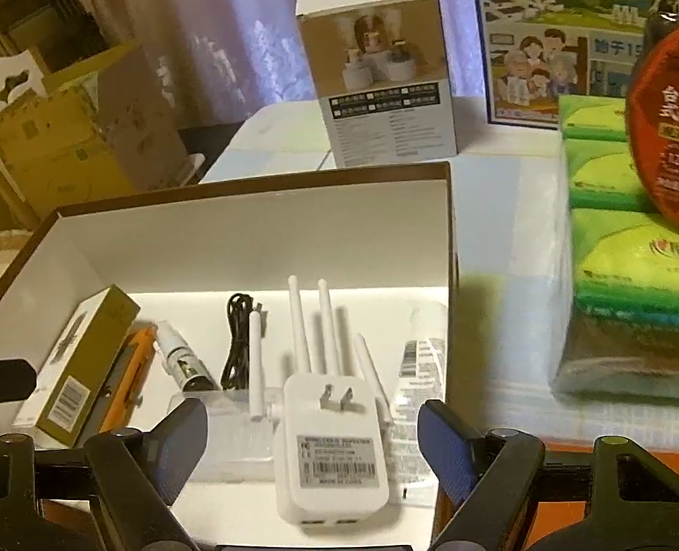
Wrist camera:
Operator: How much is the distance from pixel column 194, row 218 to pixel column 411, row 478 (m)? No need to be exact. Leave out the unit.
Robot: 0.25
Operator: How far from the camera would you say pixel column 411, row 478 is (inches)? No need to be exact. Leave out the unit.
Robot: 11
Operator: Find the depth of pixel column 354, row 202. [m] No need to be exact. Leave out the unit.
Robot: 0.35
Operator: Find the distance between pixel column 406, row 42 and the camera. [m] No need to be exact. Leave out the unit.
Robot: 0.43
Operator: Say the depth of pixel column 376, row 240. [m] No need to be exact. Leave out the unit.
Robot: 0.37
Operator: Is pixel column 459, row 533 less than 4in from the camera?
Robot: Yes
